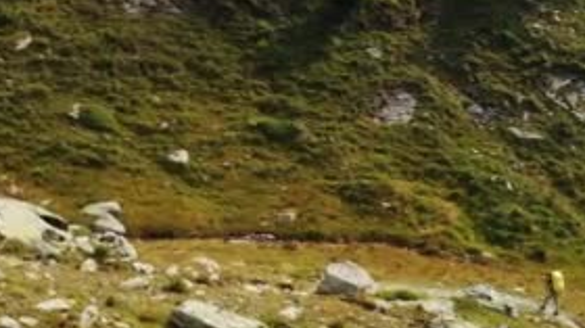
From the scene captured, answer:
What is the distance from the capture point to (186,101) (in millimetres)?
64065

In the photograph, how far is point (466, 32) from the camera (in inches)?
2942

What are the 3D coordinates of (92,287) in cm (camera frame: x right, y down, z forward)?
(-467, 288, 2792)

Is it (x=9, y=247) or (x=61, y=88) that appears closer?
(x=9, y=247)

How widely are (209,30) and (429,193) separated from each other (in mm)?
17565

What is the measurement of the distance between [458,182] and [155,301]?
1474 inches

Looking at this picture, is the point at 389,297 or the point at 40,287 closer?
the point at 40,287

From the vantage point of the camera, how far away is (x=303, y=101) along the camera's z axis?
217 feet

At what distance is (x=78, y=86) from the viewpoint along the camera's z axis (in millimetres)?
62450

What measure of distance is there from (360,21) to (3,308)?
51582 millimetres

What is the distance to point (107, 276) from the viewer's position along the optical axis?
99.3 ft

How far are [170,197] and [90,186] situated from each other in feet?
12.2

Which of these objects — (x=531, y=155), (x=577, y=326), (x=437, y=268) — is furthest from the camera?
(x=531, y=155)

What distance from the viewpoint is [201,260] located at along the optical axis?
40267mm

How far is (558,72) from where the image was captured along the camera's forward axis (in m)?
73.3

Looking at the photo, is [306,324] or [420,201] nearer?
[306,324]

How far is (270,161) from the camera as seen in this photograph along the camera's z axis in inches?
2386

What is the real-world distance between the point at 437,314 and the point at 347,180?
1097 inches

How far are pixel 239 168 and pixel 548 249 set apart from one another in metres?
15.7

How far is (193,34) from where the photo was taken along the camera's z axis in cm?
6973

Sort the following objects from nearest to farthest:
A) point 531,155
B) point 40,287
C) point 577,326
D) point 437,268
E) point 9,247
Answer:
point 40,287
point 9,247
point 577,326
point 437,268
point 531,155

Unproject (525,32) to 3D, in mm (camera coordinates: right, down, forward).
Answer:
(14572, -8267, 75516)

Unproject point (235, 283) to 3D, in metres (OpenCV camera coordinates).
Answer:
(-1.68, 3.45, 34.87)
